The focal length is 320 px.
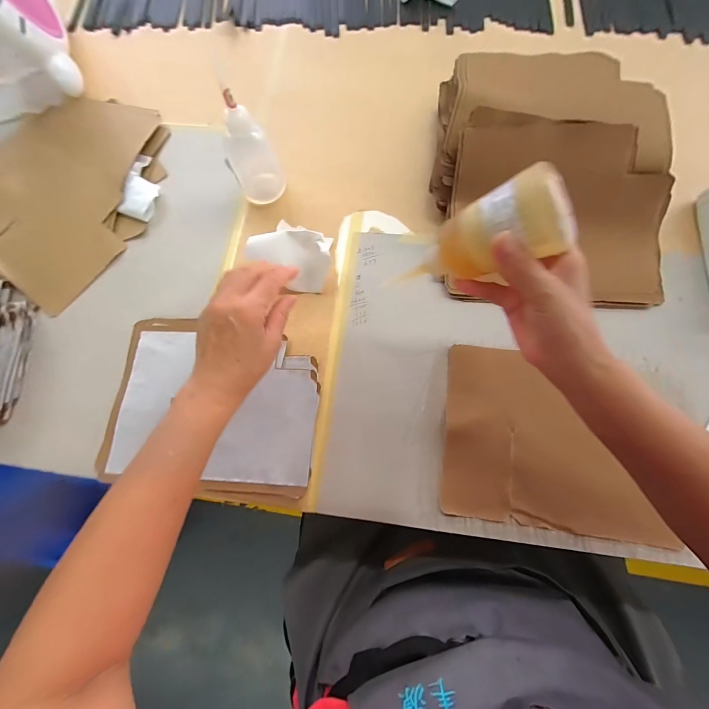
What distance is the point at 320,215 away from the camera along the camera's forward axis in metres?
0.46

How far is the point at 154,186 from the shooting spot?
469mm

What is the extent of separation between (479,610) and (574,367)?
24.4cm

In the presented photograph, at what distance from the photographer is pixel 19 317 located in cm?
41.0

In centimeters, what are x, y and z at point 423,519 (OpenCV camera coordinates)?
(7.3, 17.6, 34.0)

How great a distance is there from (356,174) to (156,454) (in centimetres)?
43.1

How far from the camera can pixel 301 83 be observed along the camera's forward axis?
50.6 centimetres

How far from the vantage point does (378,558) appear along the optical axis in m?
0.41

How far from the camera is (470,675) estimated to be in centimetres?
21.7

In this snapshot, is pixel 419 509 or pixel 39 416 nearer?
pixel 419 509

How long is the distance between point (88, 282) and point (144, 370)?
0.537 feet

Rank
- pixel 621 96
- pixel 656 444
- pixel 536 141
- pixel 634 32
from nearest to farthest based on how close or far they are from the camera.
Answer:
pixel 656 444, pixel 536 141, pixel 621 96, pixel 634 32

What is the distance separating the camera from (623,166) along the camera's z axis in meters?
0.37

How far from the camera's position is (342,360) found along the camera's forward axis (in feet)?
1.29

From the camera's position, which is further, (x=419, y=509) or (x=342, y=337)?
(x=342, y=337)

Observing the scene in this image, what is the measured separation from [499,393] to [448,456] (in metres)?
0.09

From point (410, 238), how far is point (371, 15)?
1.389 feet

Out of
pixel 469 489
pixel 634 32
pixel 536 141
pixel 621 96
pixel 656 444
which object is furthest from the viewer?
pixel 634 32

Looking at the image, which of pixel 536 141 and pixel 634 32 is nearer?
pixel 536 141

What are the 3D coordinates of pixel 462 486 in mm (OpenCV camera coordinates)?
(116, 142, 343)

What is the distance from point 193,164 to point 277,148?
139 millimetres

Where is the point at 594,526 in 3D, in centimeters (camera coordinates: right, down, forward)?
(24.7, 17.8, 32.9)

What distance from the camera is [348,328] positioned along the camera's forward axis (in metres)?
0.41
